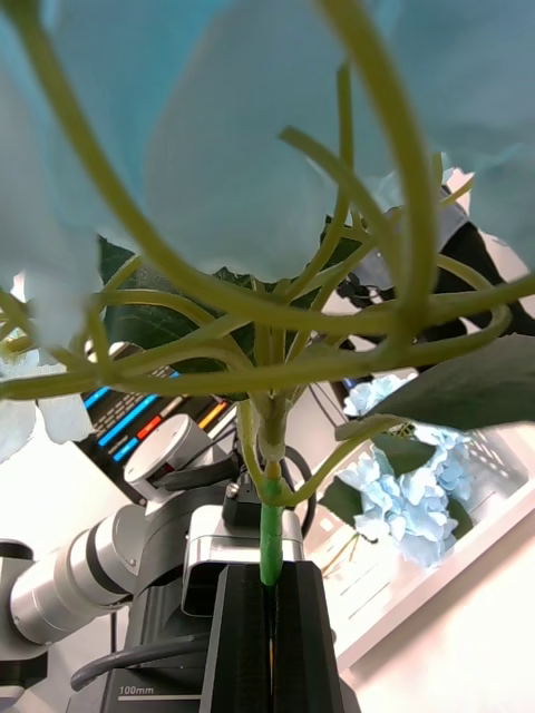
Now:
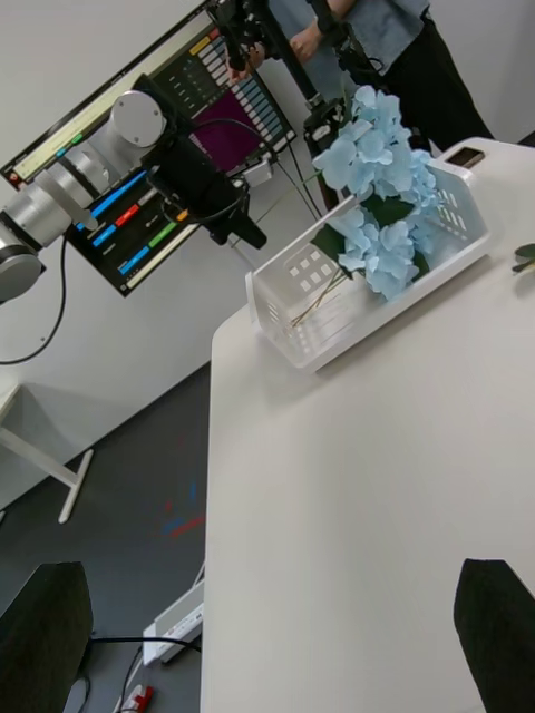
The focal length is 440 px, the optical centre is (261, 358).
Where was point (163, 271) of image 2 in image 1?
hidden
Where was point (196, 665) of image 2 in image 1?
out of view
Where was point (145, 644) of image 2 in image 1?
out of view
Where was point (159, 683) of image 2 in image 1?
out of view
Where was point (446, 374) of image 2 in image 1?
out of view
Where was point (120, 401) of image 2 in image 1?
hidden
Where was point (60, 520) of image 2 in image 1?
out of view
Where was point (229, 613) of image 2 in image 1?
out of view
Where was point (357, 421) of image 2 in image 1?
out of view
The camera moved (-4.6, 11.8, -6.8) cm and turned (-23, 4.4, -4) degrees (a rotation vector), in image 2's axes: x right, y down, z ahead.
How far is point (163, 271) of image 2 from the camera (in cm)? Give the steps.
In image 1: hidden, so can't triangulate
Depth ≈ 249.0 cm
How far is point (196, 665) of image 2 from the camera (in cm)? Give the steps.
In image 1: out of view, so can't triangulate
Depth ≈ 138.8 cm
